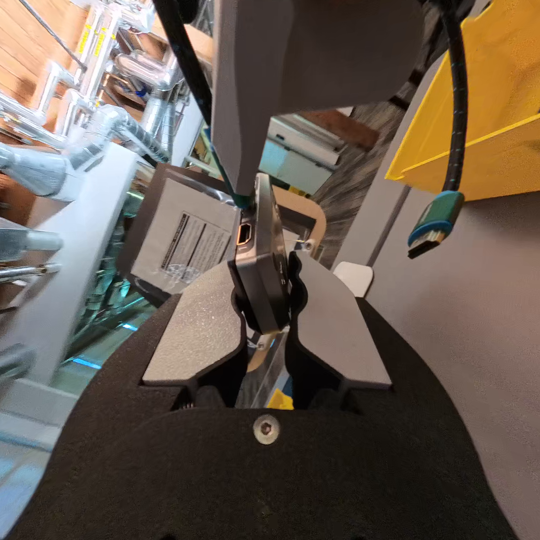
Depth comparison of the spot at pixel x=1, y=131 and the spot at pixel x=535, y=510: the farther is the spot at pixel x=1, y=131.
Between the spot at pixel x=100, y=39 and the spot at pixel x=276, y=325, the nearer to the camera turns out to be the spot at pixel x=276, y=325.
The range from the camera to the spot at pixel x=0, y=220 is 194 cm.
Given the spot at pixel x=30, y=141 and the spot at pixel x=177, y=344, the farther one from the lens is the spot at pixel x=30, y=141.
